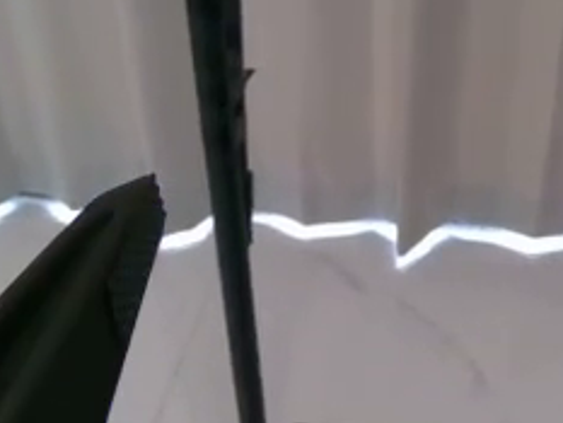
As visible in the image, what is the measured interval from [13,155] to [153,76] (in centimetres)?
37.1

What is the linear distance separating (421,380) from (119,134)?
0.70 m

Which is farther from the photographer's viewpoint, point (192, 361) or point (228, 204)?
point (192, 361)

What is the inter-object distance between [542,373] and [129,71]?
82.0 centimetres

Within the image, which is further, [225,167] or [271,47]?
[271,47]

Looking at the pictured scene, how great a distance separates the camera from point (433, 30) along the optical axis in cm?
121.9

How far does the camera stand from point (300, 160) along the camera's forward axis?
1.42 meters

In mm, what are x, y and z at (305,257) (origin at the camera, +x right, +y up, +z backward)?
(49, -83, -1404)

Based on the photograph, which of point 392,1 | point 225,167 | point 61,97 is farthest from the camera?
point 61,97

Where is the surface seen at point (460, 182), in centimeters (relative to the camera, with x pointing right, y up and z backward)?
(32.8, 5.2, -139.3)

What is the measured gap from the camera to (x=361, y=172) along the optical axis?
4.633 feet

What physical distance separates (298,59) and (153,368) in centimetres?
54.5

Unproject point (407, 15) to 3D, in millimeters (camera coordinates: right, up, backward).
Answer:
(197, 302, -1194)

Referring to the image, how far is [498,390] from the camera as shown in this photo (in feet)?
3.64

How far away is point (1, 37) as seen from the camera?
4.617 feet

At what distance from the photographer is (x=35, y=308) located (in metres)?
0.18

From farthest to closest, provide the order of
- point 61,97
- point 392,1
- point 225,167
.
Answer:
1. point 61,97
2. point 392,1
3. point 225,167

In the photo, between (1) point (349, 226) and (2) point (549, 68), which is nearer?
(2) point (549, 68)

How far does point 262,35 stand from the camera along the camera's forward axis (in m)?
1.31

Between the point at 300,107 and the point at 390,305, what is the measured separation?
0.38 metres

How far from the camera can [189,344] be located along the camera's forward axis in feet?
4.05

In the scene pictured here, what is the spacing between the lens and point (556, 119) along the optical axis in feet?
4.16

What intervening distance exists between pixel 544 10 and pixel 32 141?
3.096 feet
